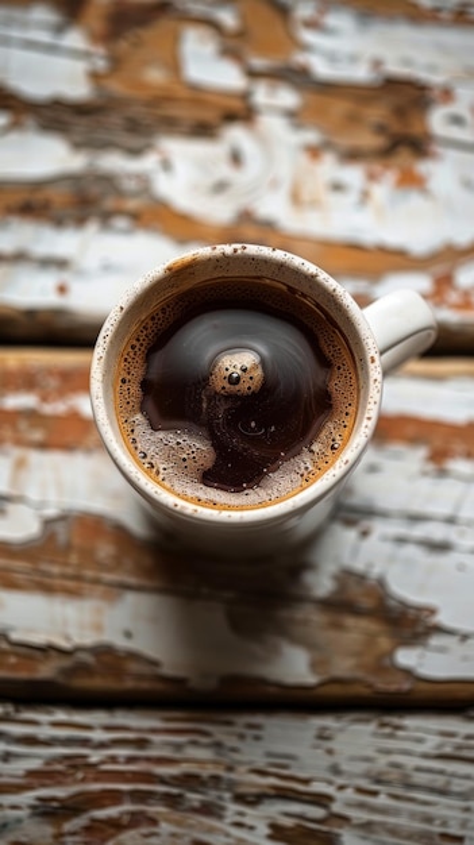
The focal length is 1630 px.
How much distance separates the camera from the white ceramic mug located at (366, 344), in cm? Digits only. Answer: 47.3
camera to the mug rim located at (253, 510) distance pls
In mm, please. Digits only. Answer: 465
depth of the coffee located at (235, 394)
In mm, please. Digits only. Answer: 510
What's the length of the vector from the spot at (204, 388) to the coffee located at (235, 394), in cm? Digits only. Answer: 1.0
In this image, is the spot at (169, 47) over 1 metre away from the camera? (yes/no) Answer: no
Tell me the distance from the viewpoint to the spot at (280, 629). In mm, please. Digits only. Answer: 554
